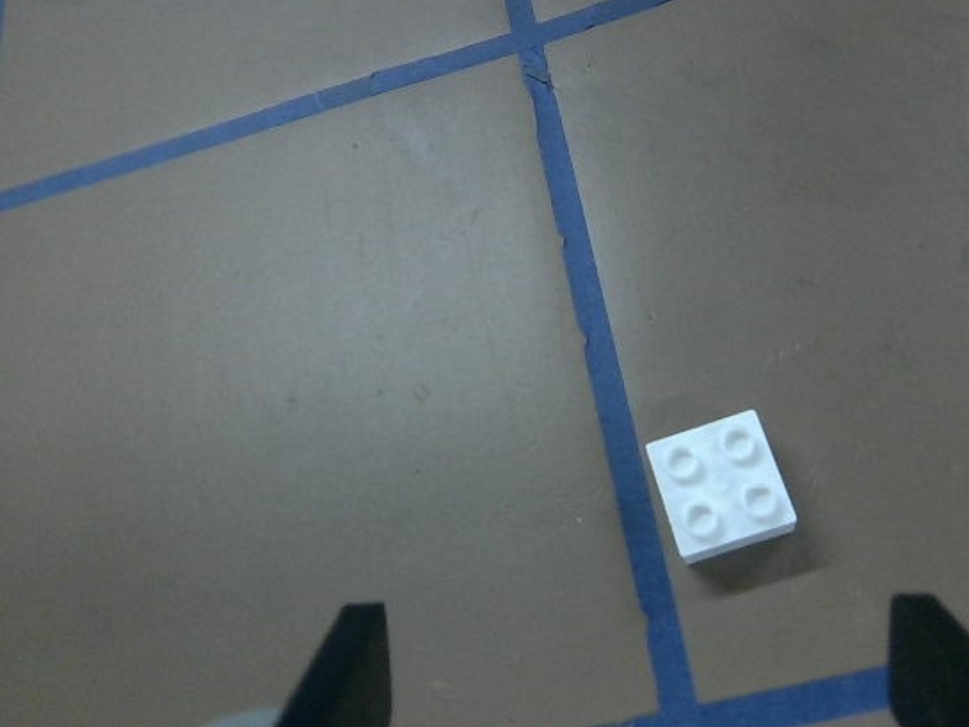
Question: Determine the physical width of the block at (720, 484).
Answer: 3.1 cm wide.

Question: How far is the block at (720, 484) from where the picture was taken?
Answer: 22.1 cm, roughly.

